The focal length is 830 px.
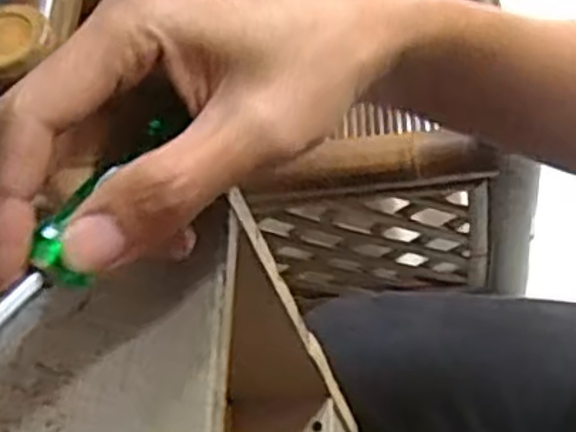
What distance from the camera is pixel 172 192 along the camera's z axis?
25.2 cm

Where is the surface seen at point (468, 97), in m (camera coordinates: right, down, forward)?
(0.081, -0.053, 0.364)

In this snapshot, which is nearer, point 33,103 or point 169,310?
point 33,103

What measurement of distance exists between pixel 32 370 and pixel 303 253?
73.1 cm

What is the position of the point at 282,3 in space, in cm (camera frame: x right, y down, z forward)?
(-0.2, -7.2, 27.9)

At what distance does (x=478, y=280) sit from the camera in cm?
112.5

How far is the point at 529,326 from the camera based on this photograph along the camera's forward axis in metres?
0.66

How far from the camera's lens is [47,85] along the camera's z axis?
250 mm

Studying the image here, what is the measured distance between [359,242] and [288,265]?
97 mm

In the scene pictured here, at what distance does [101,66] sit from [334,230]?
2.451ft

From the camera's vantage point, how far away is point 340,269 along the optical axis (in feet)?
3.53

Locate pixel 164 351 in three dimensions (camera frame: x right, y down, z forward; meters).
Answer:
(-0.041, 0.047, 0.313)

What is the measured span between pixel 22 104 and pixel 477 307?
1.669 ft

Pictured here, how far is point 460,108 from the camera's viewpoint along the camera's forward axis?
0.37 meters

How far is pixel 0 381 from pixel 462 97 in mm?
210

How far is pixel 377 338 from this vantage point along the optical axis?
0.69 m

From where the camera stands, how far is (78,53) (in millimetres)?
254

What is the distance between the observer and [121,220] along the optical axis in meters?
0.25

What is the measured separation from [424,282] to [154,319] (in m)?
0.84
